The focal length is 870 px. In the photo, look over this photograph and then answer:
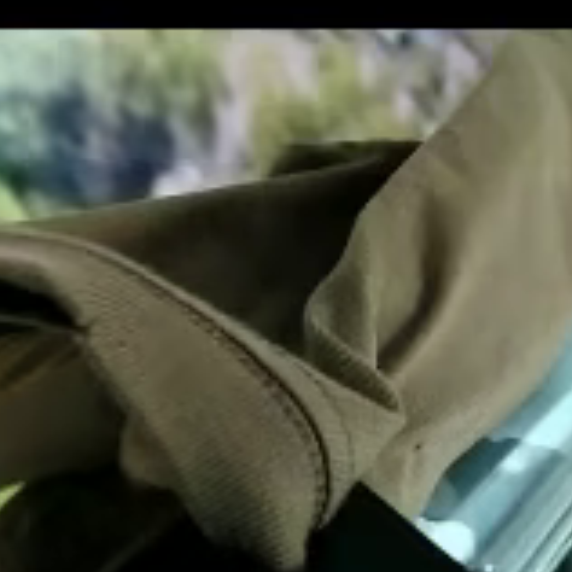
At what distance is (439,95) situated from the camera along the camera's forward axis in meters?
0.44

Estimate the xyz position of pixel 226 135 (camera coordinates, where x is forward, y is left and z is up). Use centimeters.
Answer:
(32.7, 2.2, 5.6)

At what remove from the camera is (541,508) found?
0.65 metres

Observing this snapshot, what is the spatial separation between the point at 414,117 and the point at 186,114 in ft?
0.49

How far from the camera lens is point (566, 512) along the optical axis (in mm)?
667

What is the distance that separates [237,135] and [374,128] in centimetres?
8.8

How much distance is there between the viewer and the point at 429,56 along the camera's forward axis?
42.3 centimetres

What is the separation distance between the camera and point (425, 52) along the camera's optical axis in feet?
1.38

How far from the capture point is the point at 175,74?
0.30 metres

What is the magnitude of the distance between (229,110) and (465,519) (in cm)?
33.5

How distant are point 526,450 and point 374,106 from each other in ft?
1.06

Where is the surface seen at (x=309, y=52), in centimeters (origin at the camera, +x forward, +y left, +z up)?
(35.5, -0.9, 9.3)

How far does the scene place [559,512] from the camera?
0.66m

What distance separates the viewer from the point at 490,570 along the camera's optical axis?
58.4 centimetres

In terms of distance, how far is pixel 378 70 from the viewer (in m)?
0.39

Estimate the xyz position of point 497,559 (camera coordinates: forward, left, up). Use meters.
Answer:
(0.593, -0.147, -0.190)
